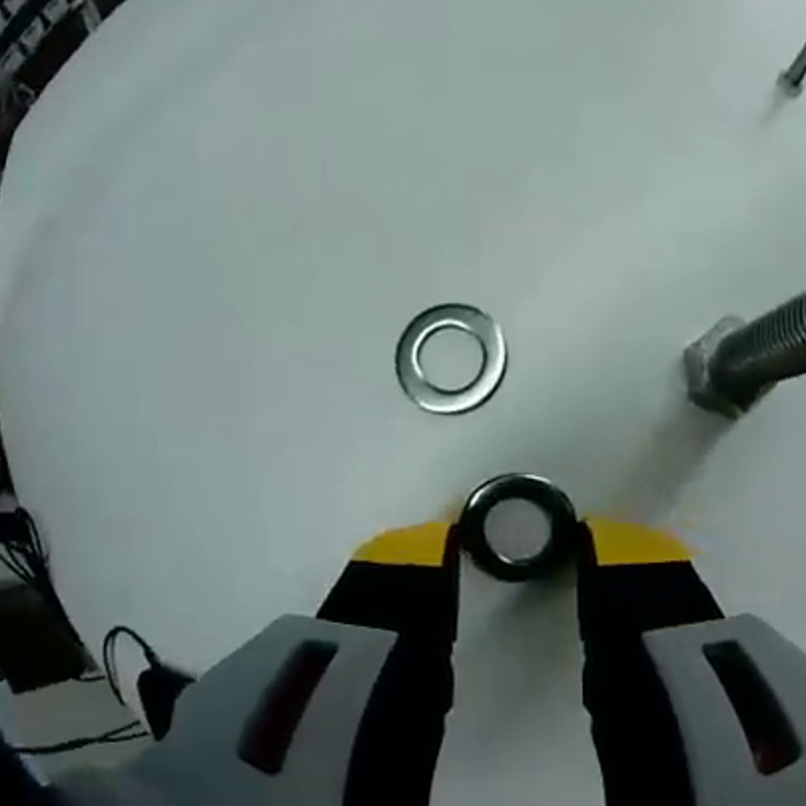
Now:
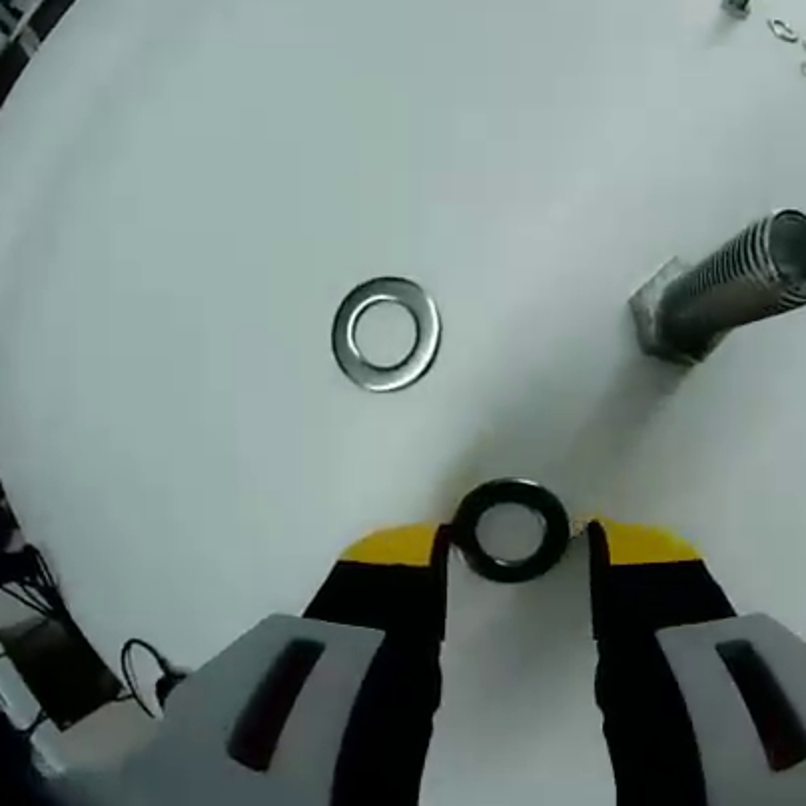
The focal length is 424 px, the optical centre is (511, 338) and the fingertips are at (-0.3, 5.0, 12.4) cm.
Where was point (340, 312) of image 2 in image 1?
[407, 332]
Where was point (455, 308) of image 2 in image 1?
[522, 341]
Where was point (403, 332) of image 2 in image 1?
[470, 358]
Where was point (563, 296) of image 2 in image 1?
[624, 340]
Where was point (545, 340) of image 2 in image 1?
[604, 380]
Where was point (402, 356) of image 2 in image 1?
[465, 381]
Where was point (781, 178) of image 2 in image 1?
out of view
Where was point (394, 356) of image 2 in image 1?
[457, 380]
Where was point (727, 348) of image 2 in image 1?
[771, 400]
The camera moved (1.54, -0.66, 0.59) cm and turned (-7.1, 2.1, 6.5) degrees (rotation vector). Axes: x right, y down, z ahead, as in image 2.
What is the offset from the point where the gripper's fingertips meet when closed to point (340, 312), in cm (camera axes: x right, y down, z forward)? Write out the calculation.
Same point in image 1: (407, 332)
Lens distortion: too large to triangulate
Depth ≈ 13.2 cm
Right of the camera ≈ -5.7 cm
Down from the camera ≈ -0.9 cm
Offset = (right, down, depth) - fingertips = (-5.7, -0.9, 13.2) - (-0.3, 5.0, 12.4) = (-5.4, -5.9, 0.8) cm
If I closed now, would that point be between the fingertips? no
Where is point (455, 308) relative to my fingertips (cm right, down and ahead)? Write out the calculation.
Same point in image 1: (522, 341)
Lens distortion: small
Corrected for the turn = (522, 341) rotated by (7.1, -2.1, -6.5) degrees = (504, 288)
Disparity in x = 504 - 455 = 49 px
Pixels from centre = 504 - 511 = -7 px
Depth = (focal length * move right - pixels from centre * move ahead) / disparity = (424 * 1.54 - (-7) * 0.59) / 49 = (652.96 - (-4.13)) / 49 = 657.09 / 49 = 13.4 cm
Right of the camera = (x - centre x) * depth / focal length = (455 - 511) * 13.4 / 424 = -1.8 cm
Down from the camera = (y - centre y) * depth / focal length = (308 - 338) * 13.4 / 424 = -0.9 cm
Offset = (right, down, depth) - fingertips = (-1.8, -0.9, 13.4) - (-0.3, 5.0, 12.4) = (-1.5, -5.9, 1.0) cm
If I closed now, would that point be between the fingertips? no
